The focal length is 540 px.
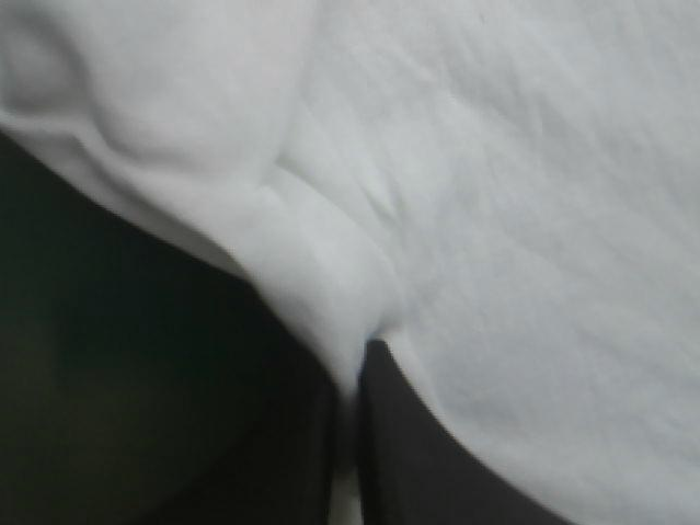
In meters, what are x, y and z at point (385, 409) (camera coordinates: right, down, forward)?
(0.006, 0.023, 0.088)

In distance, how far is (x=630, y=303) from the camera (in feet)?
0.412

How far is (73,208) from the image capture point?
10.7cm

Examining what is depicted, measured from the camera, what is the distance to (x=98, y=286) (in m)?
0.111

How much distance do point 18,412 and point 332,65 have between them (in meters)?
0.095

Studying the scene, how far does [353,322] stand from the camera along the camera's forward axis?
0.112 metres

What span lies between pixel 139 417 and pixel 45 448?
20mm

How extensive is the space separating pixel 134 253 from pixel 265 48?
1.91 inches

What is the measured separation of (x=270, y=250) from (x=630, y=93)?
0.273ft

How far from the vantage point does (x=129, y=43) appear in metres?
0.096

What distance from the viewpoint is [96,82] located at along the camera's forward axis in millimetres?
98

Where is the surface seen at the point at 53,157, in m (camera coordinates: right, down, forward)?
(-0.056, -0.020, 0.103)

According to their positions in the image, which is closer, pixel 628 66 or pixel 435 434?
pixel 435 434

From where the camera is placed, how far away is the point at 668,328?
0.422ft

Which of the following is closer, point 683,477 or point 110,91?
point 110,91

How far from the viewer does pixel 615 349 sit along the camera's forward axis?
128 millimetres

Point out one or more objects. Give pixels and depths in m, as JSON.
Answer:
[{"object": "T-shirt", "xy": [525, 166], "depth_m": 0.115}]
